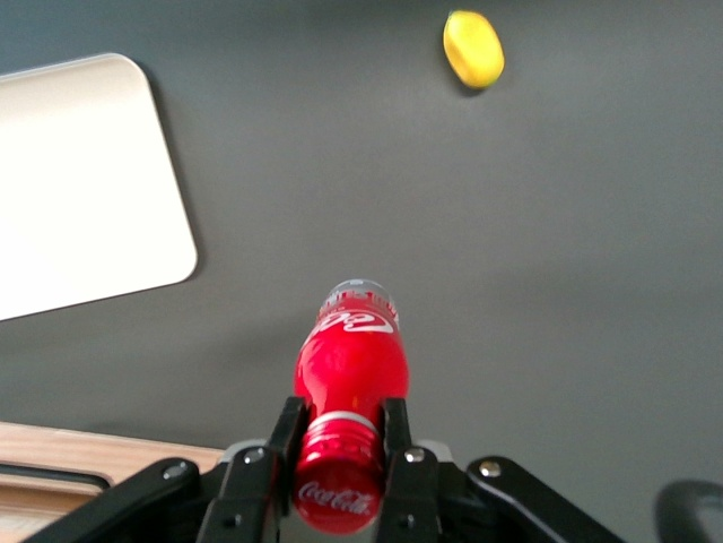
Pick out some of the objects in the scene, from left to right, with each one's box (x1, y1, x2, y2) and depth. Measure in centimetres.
- white tray: [0, 54, 198, 320]; 50.6 cm
- yellow mango: [443, 10, 505, 89]; 46.5 cm

